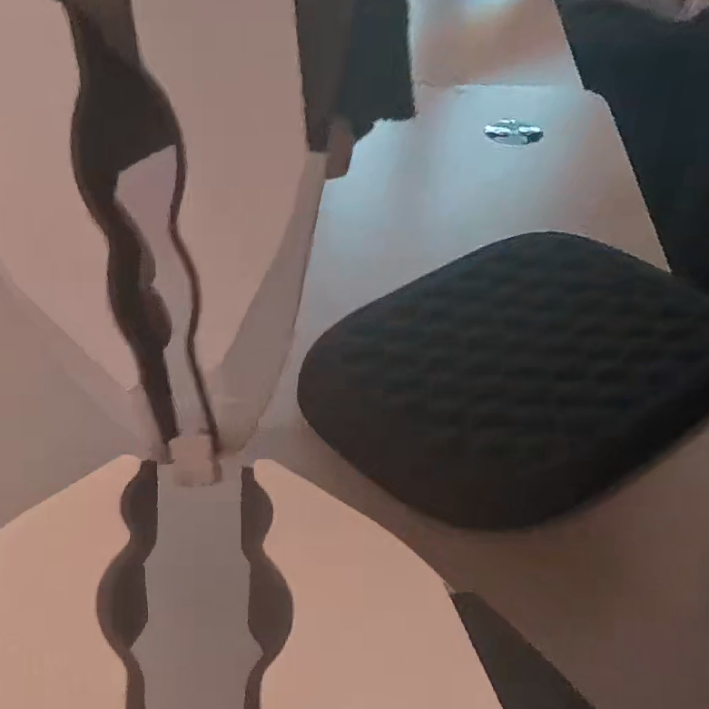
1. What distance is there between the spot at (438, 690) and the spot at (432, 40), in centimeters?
68.0 centimeters
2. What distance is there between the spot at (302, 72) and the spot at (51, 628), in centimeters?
9.8 centimeters
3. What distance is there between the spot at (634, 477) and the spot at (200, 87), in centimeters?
23.3 centimeters
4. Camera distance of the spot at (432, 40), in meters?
0.698 meters
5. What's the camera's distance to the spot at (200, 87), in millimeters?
132 millimeters
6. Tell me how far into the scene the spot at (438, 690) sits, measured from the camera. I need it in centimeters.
7.8 centimeters
